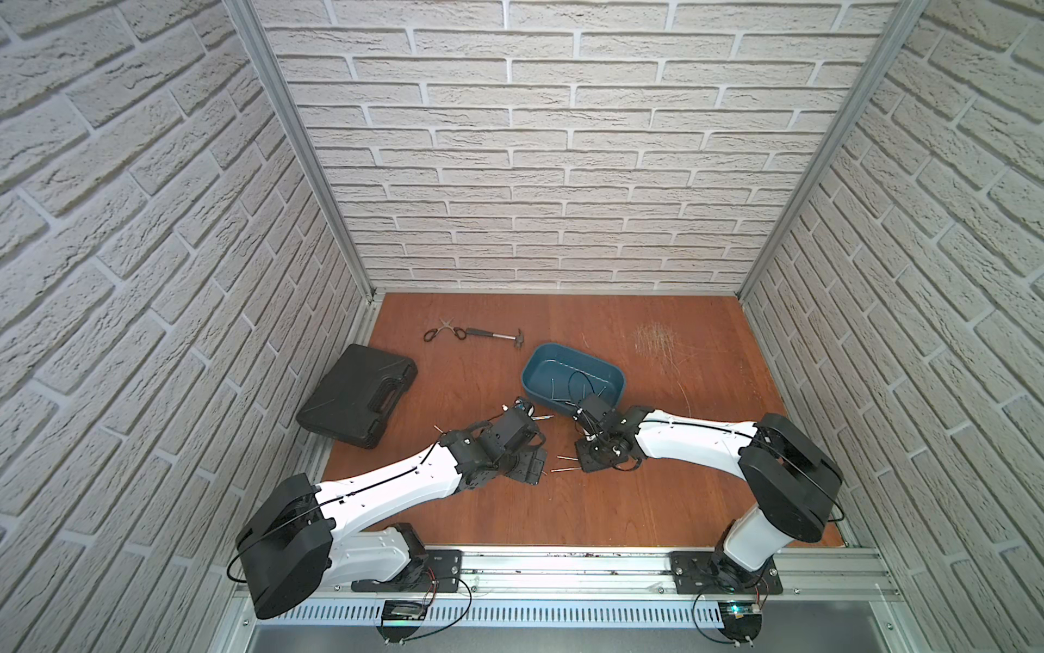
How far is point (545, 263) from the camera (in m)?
1.20
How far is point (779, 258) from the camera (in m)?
1.11
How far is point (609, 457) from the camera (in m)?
0.75
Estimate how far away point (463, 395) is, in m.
1.00
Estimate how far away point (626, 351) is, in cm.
109.3
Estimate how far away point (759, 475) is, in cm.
45.5
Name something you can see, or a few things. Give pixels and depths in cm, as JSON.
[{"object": "small black-handled hammer", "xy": [519, 339], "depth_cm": 110.0}, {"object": "black plastic tool case", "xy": [352, 406], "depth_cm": 91.5}, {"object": "black-handled scissors", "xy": [429, 334], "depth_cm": 112.2}]
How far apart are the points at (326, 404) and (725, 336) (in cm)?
106.4
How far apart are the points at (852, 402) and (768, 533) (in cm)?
47.5
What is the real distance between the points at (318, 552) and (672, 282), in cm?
113.3
